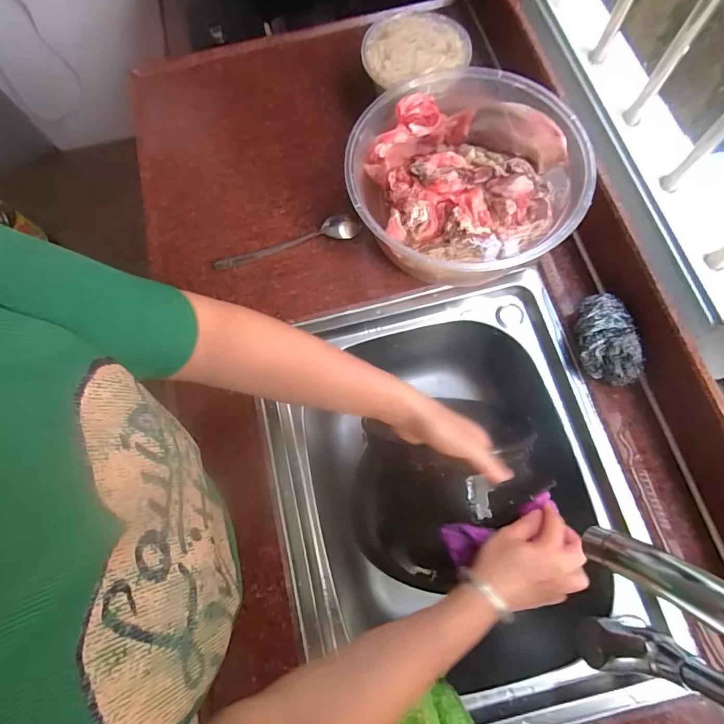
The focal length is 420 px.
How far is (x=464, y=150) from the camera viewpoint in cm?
52.8

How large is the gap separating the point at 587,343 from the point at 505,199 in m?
0.197

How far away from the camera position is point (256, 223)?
59.8cm

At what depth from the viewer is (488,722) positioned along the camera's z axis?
427mm

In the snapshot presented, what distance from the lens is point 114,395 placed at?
0.243 metres

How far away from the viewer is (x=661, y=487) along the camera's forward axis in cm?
47.7

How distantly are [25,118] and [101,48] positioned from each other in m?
0.491

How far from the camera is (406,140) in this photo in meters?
0.546

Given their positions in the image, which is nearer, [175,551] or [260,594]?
[175,551]

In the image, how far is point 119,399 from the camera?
24.6 cm

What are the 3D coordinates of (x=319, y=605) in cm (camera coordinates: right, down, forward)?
(-4.8, 27.5, 47.3)

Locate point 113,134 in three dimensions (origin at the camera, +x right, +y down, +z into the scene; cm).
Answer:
(-88.4, -80.8, 148.5)

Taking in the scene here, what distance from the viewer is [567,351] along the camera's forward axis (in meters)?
0.544

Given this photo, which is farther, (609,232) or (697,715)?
(609,232)

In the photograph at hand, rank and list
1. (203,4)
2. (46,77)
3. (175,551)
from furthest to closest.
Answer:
1. (46,77)
2. (203,4)
3. (175,551)

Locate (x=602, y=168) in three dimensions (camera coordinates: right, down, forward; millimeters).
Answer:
(286, -230, 497)

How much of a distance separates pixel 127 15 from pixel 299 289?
3.656 feet

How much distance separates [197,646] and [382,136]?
1.831 ft

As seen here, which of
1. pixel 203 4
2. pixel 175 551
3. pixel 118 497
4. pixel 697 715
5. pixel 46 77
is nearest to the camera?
pixel 118 497

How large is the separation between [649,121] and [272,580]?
0.826 metres

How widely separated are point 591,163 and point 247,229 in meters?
0.446

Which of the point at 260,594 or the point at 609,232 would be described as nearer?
the point at 260,594

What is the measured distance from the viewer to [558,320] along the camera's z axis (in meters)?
0.552
